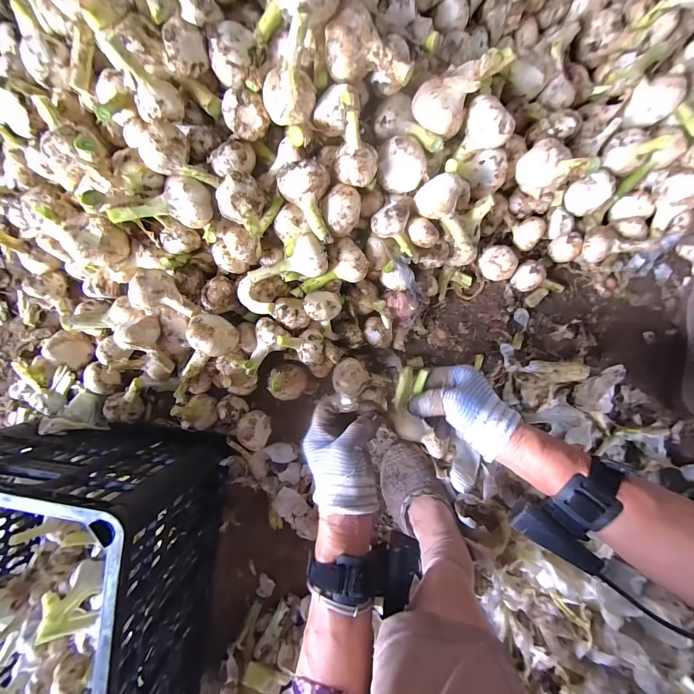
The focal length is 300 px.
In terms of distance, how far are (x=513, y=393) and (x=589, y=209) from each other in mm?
285

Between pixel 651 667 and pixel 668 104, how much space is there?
706 millimetres

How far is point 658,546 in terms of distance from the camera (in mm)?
228

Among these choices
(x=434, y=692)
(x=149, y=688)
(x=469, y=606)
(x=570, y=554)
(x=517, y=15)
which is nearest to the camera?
(x=434, y=692)

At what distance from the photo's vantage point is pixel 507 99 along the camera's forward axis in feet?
1.403

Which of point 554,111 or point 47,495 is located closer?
point 47,495

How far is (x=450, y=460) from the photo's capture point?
45.9 cm

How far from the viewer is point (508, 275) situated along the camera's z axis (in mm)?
451

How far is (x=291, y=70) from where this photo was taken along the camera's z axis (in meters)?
0.306

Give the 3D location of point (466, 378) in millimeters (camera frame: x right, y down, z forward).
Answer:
(126, 33, 319)

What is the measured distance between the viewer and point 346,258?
0.393 m

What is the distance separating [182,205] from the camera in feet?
1.192

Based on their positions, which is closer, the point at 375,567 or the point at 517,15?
the point at 375,567

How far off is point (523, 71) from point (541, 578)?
676 mm

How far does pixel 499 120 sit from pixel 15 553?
2.879 ft

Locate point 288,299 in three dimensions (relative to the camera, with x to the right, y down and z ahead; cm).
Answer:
(-8.6, -7.0, 44.5)

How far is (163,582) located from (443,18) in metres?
0.775

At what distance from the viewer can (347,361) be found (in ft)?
1.463

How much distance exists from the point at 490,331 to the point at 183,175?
47.8cm

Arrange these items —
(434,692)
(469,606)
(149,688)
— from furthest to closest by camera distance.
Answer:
(149,688) → (469,606) → (434,692)

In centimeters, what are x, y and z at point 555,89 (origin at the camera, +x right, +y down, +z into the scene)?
(28.7, -35.4, 41.5)

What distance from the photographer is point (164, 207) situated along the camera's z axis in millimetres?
357

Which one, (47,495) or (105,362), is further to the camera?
(105,362)
